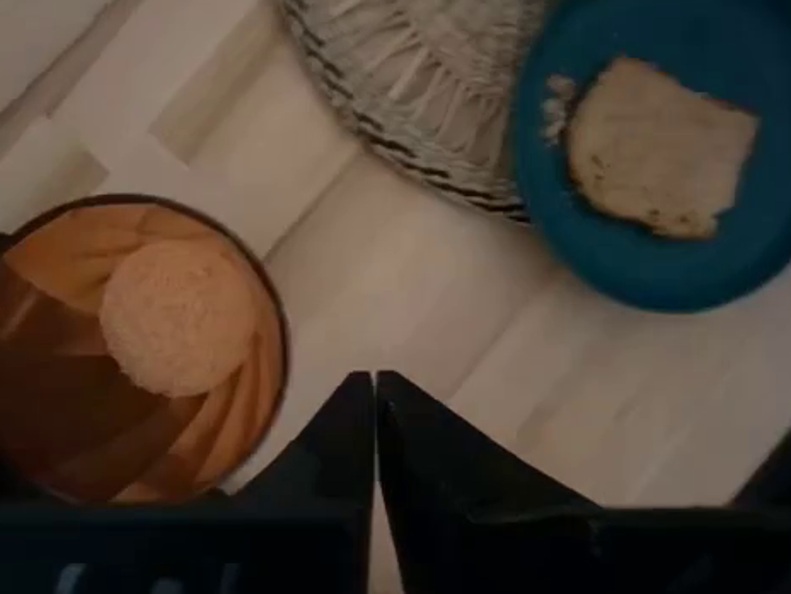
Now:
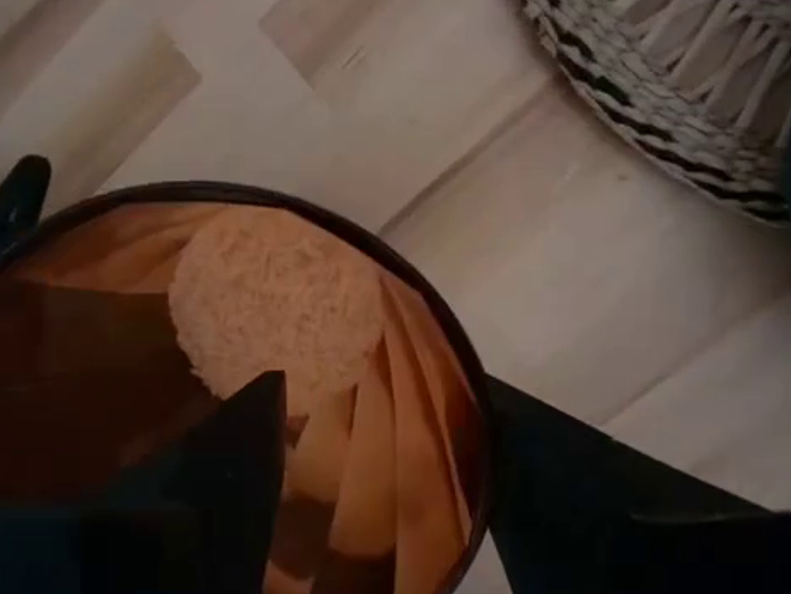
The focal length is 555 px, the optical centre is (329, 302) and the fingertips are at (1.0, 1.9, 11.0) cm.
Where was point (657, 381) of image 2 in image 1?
[482, 355]
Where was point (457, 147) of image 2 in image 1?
[302, 201]
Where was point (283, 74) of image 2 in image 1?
[170, 164]
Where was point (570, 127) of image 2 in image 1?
[379, 179]
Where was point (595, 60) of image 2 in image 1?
[385, 130]
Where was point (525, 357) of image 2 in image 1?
[382, 349]
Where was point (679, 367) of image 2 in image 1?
[493, 343]
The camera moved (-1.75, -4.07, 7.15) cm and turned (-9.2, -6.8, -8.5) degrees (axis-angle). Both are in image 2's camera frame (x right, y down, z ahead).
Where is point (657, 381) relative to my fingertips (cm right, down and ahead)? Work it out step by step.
Same point in image 1: (482, 355)
Lens distortion: small
With the camera's turn undone = (482, 355) rotated by (9.2, 6.8, 8.5) degrees = (551, 294)
Parallax in x = 551 - 657 = -106 px
Pixels from centre = 551 - 329 = 222 px
Depth = (focal length * move right - pixels from centre * move ahead) / parallax = (555 * (-1.75) - 222 * 7.15) / (-106) = (-971.25 - 1587.3) / (-106) = -2558.55 / (-106) = 24.1 cm
Right of the camera = (x - centre x) * depth / focal length = (657 - 329) * 24.1 / 555 = 14.2 cm
Down from the camera = (y - centre y) * depth / focal length = (381 - 302) * 24.1 / 555 = 3.4 cm
From the fingertips = (right, down, depth) - fingertips = (14.2, 3.4, 24.1) - (1.0, 1.9, 11.0) = (13.2, 1.5, 13.1) cm
Between the fingers? no
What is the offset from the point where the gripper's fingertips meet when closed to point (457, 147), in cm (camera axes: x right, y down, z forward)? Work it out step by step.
Same point in image 1: (302, 201)
Lens distortion: small
With the camera's turn undone = (302, 201) rotated by (9.2, 6.8, 8.5) degrees = (391, 107)
Parallax in x = 391 - 457 = -66 px
Pixels from centre = 391 - 329 = 62 px
Depth = (focal length * move right - pixels from centre * move ahead) / parallax = (555 * (-1.75) - 62 * 7.15) / (-66) = (-971.25 - 443.3) / (-66) = -1414.55 / (-66) = 21.4 cm
Right of the camera = (x - centre x) * depth / focal length = (457 - 329) * 21.4 / 555 = 4.9 cm
Down from the camera = (y - centre y) * depth / focal length = (147 - 302) * 21.4 / 555 = -6.0 cm
From the fingertips = (right, down, depth) - fingertips = (4.9, -6.0, 21.4) - (1.0, 1.9, 11.0) = (3.9, -7.9, 10.4) cm
Between the fingers? no
